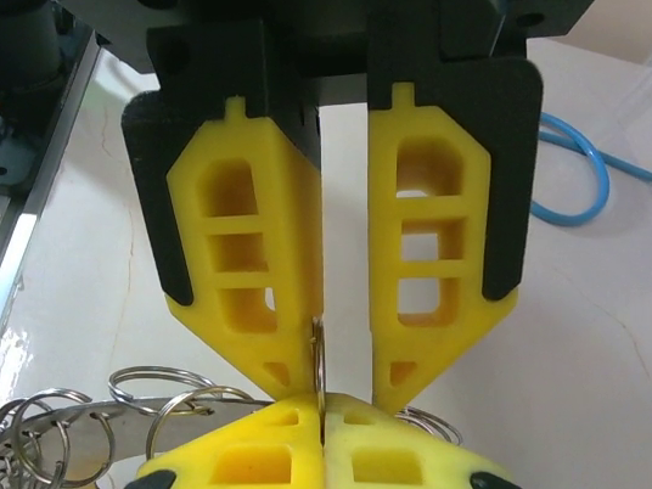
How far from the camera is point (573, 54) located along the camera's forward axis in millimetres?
609

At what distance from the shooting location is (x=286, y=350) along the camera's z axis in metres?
0.09

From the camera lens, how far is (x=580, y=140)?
47.1 centimetres

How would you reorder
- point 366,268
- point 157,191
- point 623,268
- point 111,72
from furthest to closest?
point 623,268, point 111,72, point 366,268, point 157,191

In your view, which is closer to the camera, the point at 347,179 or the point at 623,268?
the point at 347,179

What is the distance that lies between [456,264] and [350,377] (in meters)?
0.20

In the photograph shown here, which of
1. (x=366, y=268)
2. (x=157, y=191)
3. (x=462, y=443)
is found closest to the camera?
(x=157, y=191)

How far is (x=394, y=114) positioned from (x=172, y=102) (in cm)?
3.8

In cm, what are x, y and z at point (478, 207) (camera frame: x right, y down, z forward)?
(2.5, -0.6, 8.0)

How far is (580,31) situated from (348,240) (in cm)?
54.4

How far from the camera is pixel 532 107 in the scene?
7.5 centimetres

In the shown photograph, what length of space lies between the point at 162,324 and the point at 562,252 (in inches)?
12.24

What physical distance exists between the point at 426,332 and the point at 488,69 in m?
0.05

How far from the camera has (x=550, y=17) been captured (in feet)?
0.31

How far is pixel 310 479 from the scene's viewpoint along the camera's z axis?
61 millimetres

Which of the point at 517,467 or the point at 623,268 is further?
the point at 623,268

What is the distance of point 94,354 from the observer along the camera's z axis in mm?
240

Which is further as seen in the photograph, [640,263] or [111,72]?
[640,263]

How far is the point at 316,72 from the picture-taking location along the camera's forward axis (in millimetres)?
114

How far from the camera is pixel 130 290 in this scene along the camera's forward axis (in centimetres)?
26.5

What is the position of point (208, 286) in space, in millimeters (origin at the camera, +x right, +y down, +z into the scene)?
(-22, 8, 90)

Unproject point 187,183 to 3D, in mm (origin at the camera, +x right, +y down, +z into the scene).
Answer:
(-25, -11, 84)
